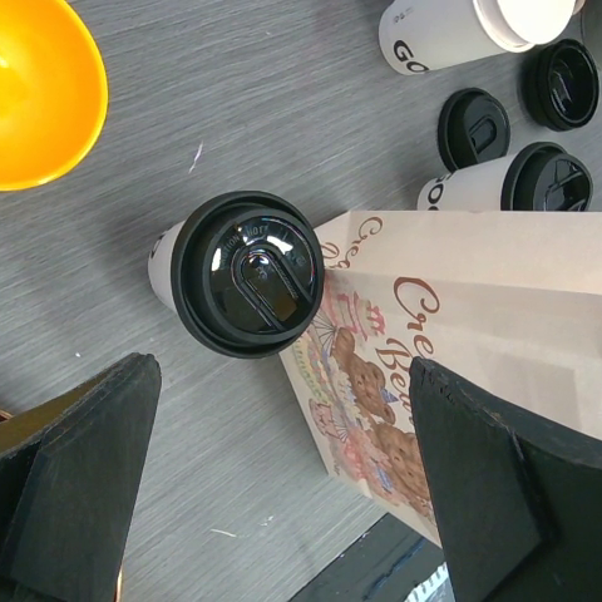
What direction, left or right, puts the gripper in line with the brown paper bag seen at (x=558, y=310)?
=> Right, as far as I can tell.
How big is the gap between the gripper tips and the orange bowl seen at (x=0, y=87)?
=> approx 25cm
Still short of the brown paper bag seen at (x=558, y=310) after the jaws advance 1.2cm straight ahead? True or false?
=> true
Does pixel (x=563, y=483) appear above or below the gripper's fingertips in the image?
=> Pixel (x=563, y=483) appears below the gripper's fingertips in the image.
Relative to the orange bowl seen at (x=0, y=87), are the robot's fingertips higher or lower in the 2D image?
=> In the 2D image, the robot's fingertips appear lower than the orange bowl seen at (x=0, y=87).
